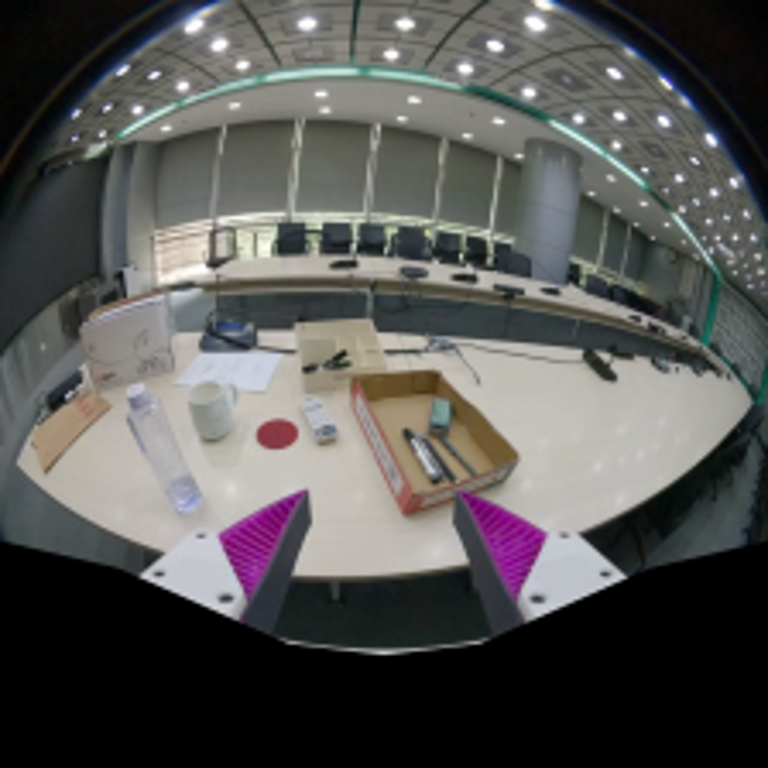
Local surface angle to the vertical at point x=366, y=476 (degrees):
90
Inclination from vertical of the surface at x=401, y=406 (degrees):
88
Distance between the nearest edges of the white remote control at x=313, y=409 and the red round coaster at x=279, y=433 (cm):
2.7
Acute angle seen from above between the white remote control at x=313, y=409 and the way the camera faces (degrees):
29
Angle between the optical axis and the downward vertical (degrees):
58
